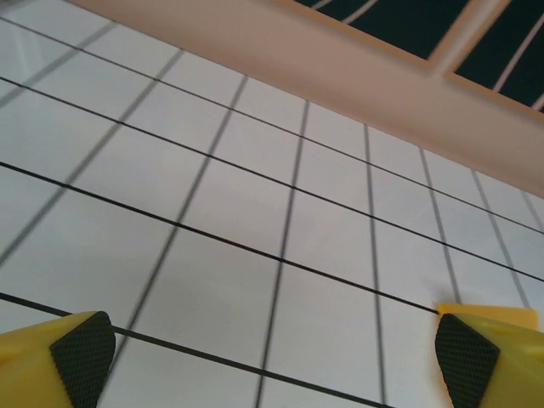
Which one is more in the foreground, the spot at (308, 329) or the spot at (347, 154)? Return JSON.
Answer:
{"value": "spot at (308, 329)"}
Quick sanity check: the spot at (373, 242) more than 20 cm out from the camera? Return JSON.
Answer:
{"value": true}
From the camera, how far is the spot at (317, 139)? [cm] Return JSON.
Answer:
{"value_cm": 45.8}
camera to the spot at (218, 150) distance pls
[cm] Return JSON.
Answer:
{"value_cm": 37.8}
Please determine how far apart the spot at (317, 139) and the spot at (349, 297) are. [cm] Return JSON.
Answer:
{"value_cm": 22.8}
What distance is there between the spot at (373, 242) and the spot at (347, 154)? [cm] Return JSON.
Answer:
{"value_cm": 14.4}
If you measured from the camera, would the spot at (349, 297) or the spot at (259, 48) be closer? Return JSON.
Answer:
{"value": "spot at (349, 297)"}
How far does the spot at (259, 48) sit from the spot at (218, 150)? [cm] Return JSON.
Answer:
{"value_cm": 21.2}
